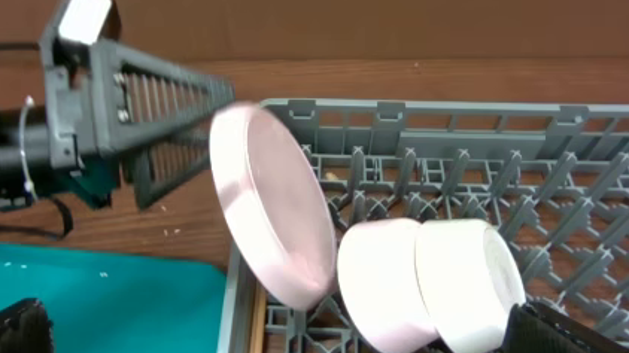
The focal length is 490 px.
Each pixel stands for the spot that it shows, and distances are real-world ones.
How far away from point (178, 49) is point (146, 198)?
0.416m

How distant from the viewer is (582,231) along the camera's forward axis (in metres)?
0.546

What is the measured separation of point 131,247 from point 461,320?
1.147 ft

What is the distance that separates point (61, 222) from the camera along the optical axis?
54.8 centimetres

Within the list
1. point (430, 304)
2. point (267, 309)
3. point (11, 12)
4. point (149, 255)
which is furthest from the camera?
point (11, 12)

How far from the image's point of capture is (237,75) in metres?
0.692

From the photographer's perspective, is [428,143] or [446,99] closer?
[428,143]

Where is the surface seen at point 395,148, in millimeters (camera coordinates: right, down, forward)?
(93, -34, 570)

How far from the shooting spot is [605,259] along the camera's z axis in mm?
466

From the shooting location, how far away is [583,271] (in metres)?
0.484

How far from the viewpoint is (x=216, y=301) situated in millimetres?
495

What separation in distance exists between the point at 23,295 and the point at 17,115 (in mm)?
311

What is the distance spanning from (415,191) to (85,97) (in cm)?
40.5

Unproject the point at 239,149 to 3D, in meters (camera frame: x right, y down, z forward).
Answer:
(-0.055, -0.020, 0.345)

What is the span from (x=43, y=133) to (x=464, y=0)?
1.805 ft

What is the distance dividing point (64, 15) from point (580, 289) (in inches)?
20.02

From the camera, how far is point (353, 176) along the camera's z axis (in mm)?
541

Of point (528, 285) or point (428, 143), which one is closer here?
point (528, 285)

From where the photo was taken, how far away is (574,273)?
489 millimetres

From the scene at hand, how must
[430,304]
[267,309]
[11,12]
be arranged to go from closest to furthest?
[430,304], [267,309], [11,12]

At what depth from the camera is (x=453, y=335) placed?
0.388m

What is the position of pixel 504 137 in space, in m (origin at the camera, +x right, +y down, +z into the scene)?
(0.209, -0.044, 0.550)

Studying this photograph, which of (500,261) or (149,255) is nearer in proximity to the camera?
(500,261)
